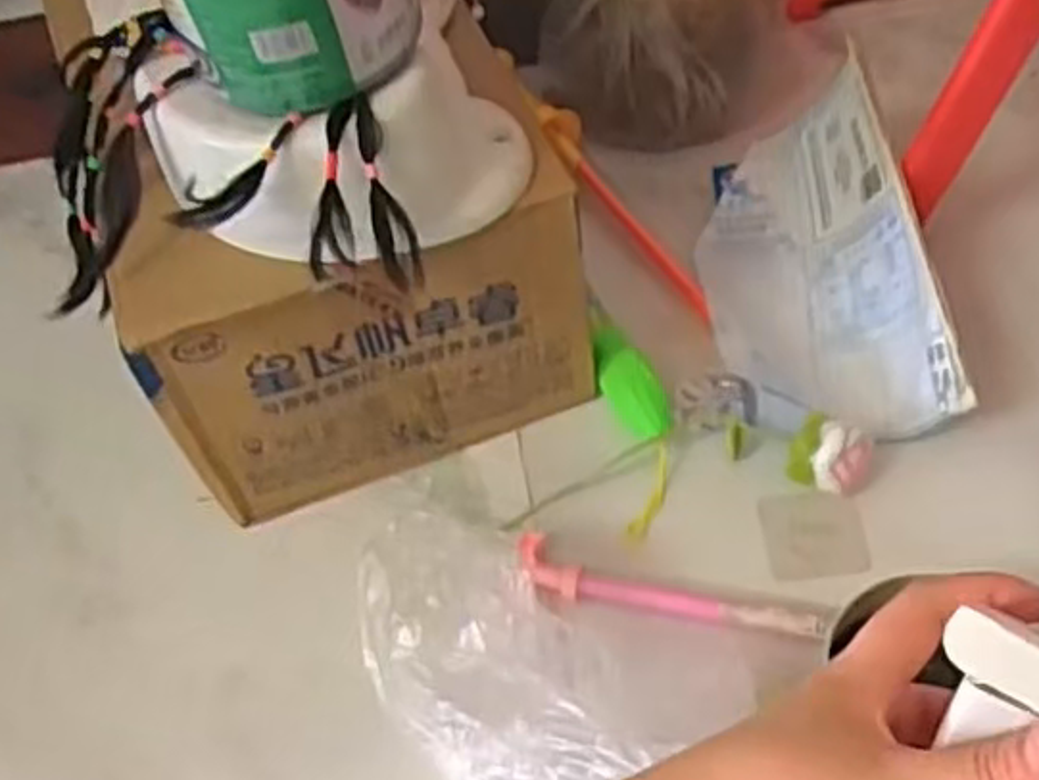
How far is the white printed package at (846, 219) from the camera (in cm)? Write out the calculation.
Endpoints: (848, 45), (970, 412)
Actual size ≈ 29.4 cm
Size in the image = sqrt((970 - 848)^2 + (412 - 45)^2) = 387 px
Focal length ≈ 1200 px
Depth = focal length * actual size / size in the image = 1200 * 29.4 / 387 = 91.2 cm
